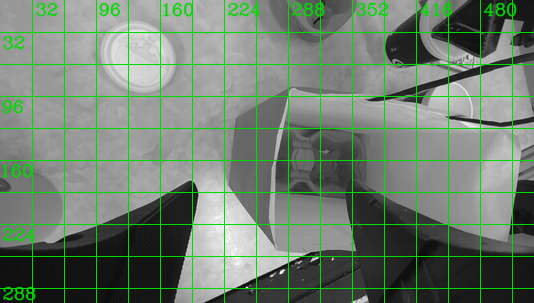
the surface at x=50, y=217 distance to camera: 366 millimeters
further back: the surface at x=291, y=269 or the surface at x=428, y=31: the surface at x=291, y=269
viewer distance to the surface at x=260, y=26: 444 millimeters
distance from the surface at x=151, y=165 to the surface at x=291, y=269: 285 millimeters
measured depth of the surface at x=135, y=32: 370 millimeters
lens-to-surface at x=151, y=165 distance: 405 millimeters
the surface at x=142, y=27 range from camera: 371 millimeters
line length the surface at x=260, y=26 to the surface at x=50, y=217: 415 millimeters
